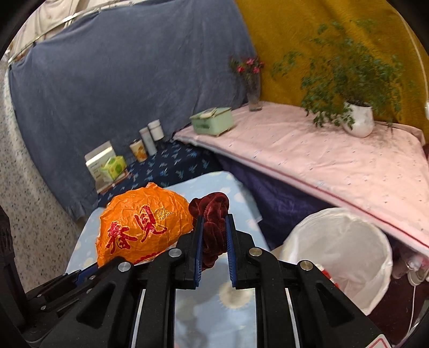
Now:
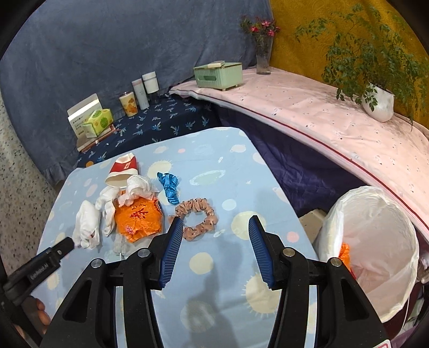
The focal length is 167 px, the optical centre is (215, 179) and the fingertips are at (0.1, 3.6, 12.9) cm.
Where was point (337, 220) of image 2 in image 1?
[292, 242]
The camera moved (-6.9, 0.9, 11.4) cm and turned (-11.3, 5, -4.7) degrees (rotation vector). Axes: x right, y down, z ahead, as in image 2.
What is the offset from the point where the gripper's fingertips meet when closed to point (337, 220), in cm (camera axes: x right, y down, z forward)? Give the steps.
In image 1: (292, 242)
Lens distortion: too large to triangulate
Depth ≈ 19.6 cm
Right of the camera ≈ 18.5 cm
Down from the camera ≈ 6.2 cm
Offset = (right, down, depth) - fingertips = (18.5, 6.2, 19.6) - (0.1, 3.6, 12.9) = (18.4, 2.6, 6.7) cm
Is that point where the fingertips would close? no
